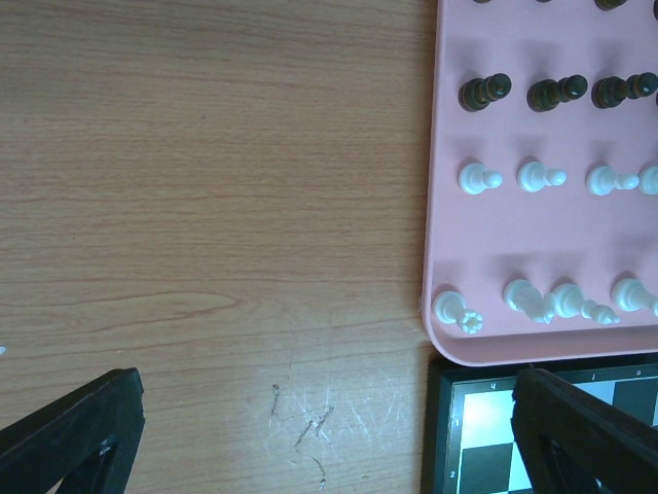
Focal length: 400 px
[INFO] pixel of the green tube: no green tube in view
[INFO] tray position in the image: (x=447, y=124)
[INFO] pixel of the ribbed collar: no ribbed collar in view
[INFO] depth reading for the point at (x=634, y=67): 0.216 m
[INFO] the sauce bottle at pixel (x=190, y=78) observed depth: not in this picture
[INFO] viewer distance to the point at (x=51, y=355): 0.188 m
